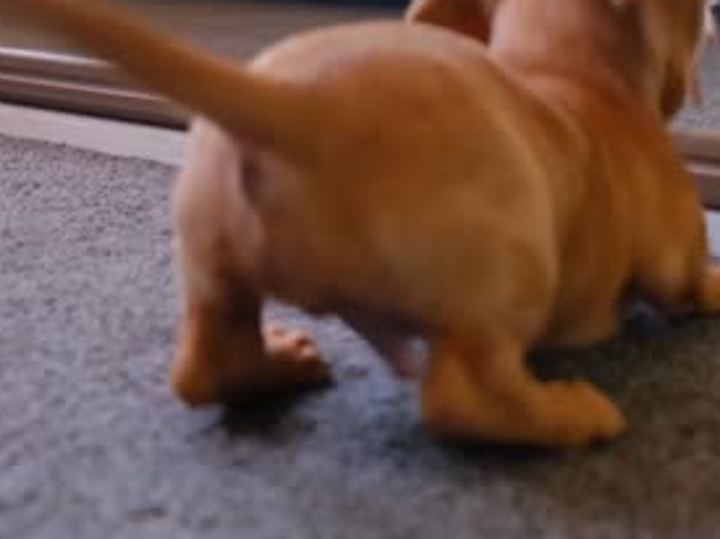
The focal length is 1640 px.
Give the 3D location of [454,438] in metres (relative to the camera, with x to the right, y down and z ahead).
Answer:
(0.04, 0.07, 0.66)

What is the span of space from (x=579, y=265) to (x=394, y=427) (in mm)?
117

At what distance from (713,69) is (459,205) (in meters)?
0.55

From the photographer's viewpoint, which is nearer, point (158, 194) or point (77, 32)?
point (77, 32)

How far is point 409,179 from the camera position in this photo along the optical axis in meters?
0.62

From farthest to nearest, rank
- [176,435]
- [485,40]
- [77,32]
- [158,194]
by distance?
[158,194] > [485,40] > [176,435] > [77,32]

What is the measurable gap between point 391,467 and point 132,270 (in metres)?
0.32

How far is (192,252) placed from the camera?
0.67 m

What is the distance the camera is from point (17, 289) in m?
0.88

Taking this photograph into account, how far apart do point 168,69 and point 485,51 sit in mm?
220

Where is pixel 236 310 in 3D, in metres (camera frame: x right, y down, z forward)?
(-0.05, 0.02, 0.67)

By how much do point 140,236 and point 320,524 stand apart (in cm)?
45

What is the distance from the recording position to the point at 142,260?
956mm

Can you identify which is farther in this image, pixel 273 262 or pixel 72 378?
pixel 72 378

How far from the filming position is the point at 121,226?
1045mm

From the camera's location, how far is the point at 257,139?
2.00 feet

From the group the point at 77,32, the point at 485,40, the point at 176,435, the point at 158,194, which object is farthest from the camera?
the point at 158,194

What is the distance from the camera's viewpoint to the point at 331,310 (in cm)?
65

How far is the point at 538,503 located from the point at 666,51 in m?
0.28

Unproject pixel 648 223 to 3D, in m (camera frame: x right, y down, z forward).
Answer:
(0.14, -0.02, 0.80)

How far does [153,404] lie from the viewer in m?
0.72

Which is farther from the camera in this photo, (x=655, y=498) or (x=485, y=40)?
(x=485, y=40)

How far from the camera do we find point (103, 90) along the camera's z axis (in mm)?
1355
